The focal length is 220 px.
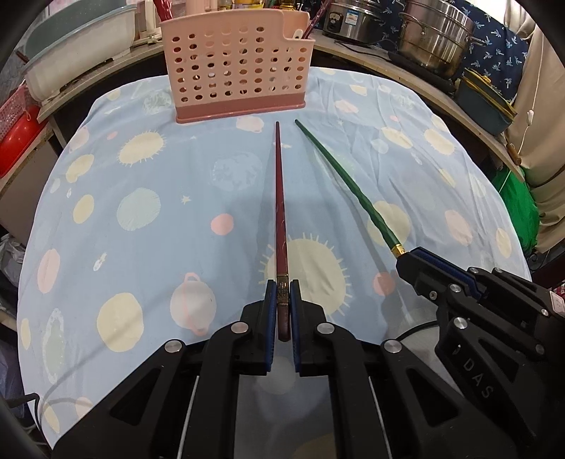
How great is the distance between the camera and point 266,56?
7.76 inches

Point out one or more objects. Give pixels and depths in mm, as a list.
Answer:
- red chopstick [281, 205]: 170 mm
- pink holder [238, 67]: 201 mm

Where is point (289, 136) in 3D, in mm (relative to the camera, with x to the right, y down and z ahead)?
(7, -108, 235)

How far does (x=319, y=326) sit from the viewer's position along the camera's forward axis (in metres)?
0.080

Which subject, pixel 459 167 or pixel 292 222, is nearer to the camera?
pixel 292 222

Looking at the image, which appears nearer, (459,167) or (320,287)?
(320,287)

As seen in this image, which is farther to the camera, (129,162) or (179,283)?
(129,162)

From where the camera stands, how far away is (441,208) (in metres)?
0.202

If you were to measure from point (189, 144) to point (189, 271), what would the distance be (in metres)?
0.150

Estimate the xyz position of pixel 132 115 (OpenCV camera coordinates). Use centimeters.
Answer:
(-24.0, -18.0, 24.8)

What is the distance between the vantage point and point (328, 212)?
0.607 ft

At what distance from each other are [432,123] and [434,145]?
0.085 metres

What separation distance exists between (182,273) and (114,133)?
26.0 cm

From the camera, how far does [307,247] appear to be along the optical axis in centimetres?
16.6

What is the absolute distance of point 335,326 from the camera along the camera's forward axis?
79 mm

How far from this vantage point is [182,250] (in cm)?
15.4

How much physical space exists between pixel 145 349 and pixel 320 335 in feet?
0.400

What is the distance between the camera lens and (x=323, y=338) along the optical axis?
7.4 cm
